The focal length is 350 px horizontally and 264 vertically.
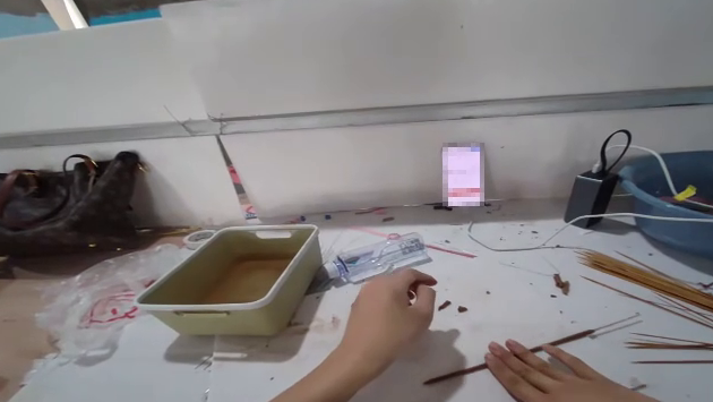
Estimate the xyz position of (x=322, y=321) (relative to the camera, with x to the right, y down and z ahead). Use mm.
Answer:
(-49, 228, 474)

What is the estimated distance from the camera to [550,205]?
77.4 centimetres

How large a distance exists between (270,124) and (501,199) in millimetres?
546

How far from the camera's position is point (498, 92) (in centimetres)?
67.3

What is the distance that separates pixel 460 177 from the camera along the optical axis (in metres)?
0.77

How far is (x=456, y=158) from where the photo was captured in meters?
0.77

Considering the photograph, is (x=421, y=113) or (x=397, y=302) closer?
(x=397, y=302)

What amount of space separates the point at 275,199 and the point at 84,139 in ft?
1.40

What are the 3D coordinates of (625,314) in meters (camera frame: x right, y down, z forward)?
(0.362, 0.200, 0.416)

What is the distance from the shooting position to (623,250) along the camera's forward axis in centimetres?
57.7

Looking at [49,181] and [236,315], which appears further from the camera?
[49,181]

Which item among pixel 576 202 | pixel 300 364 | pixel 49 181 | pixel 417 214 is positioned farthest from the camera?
pixel 49 181

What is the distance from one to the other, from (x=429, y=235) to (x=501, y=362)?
1.267 ft

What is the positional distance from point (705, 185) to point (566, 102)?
367mm

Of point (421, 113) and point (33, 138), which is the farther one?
point (33, 138)

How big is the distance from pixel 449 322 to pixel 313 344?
0.19 meters

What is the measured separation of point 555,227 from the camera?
68.3 cm

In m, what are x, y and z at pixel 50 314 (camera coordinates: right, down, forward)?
(-0.457, 0.228, 0.531)

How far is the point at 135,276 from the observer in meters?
0.57

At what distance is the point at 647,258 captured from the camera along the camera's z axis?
1.788 ft

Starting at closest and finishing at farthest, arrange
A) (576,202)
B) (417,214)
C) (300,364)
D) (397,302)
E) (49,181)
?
1. (397,302)
2. (300,364)
3. (576,202)
4. (417,214)
5. (49,181)

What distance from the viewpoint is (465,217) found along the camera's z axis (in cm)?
77.5

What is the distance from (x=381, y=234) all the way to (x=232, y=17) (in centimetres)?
54.7
